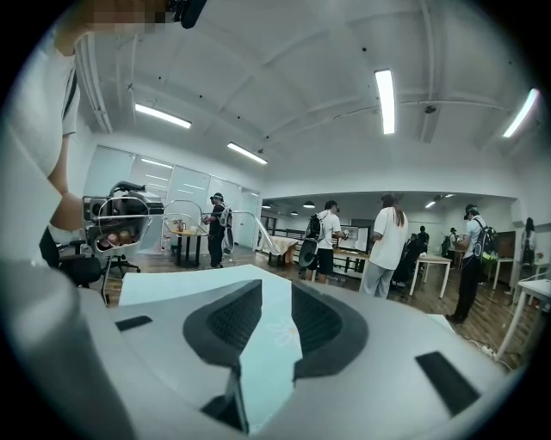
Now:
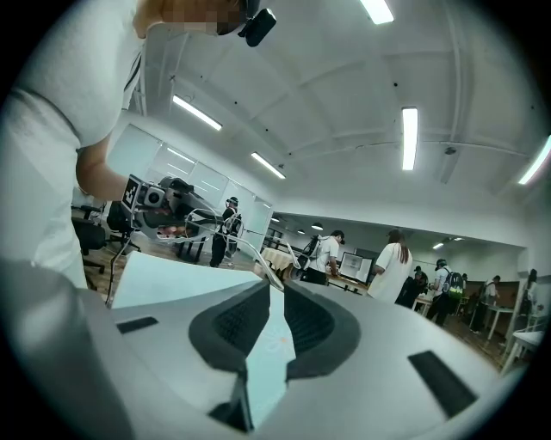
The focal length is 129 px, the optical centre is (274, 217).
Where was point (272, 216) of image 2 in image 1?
[262, 203]
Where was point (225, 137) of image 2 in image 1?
[197, 133]
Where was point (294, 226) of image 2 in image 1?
[287, 209]
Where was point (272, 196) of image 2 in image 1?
[258, 183]
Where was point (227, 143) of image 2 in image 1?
[201, 140]
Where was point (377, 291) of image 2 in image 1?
[378, 258]
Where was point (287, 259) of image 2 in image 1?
[285, 242]
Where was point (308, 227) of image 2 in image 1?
[300, 207]
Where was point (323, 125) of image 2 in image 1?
[295, 101]
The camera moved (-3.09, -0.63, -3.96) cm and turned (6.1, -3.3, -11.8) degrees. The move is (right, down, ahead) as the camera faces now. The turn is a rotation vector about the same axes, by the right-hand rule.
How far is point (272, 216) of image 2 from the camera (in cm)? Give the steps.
Match in image 1: (262, 203)
Lens distortion: small
Without the rotation = (262, 203) rotated by (-6.1, 3.3, 11.8) degrees = (271, 215)
Shift in x = 271 − 272 = -1 px, too small to triangulate
Depth by eye ≈ 586.6 cm
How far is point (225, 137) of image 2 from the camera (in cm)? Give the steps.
Match in image 1: (197, 133)
Lens distortion: too large to triangulate
Depth by eye ≈ 403.3 cm
